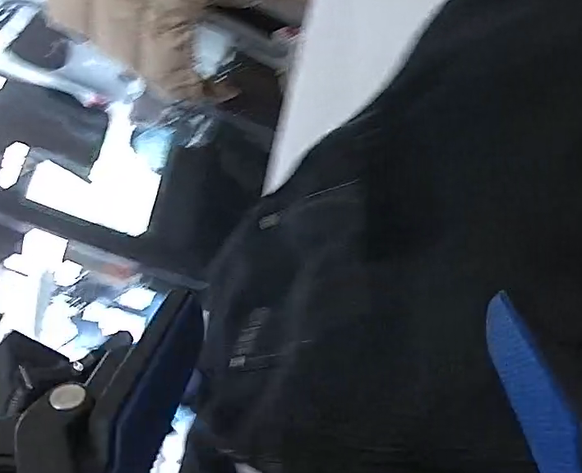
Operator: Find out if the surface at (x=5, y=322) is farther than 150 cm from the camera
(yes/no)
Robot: Yes.
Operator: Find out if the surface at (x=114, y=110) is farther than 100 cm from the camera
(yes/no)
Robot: Yes.
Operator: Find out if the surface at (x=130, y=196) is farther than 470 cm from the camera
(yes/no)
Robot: No.
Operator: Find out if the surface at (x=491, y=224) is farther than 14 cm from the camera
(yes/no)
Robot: Yes.
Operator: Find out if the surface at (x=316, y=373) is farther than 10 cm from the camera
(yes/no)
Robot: Yes.
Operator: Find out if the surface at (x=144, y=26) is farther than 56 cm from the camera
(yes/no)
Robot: Yes.
